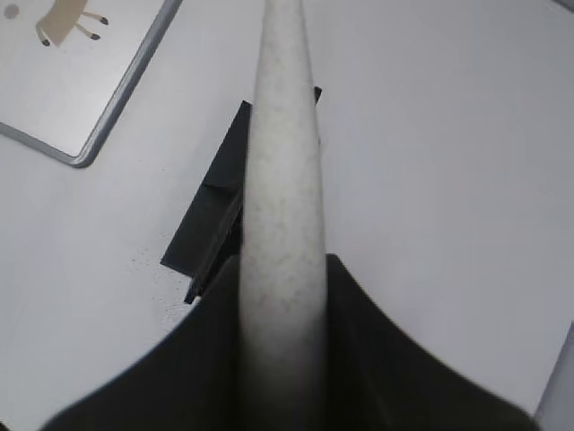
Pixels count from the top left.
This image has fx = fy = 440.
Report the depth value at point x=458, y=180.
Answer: 42.7cm
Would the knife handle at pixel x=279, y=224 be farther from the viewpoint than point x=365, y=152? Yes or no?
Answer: no
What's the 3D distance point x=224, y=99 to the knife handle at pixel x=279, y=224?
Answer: 31.9cm
